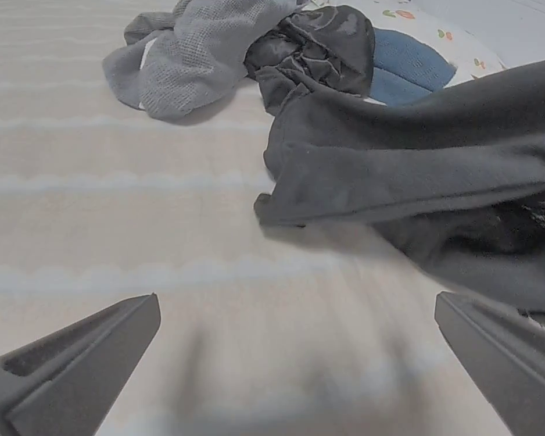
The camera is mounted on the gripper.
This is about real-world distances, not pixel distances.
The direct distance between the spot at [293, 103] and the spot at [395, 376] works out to 23.7 cm.
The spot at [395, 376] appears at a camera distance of 14.9 cm.
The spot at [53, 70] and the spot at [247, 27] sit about 23.8 cm from each other.
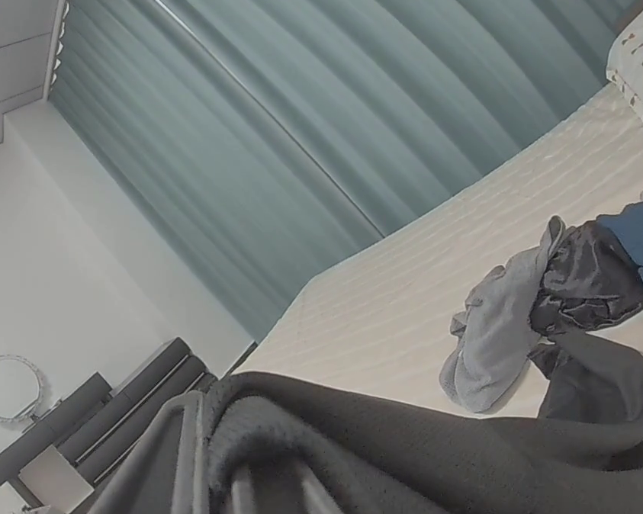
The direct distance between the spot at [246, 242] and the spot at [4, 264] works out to 197.1 cm.
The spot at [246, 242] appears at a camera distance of 262.8 cm.
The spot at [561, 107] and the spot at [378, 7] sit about 81.0 cm from each other.
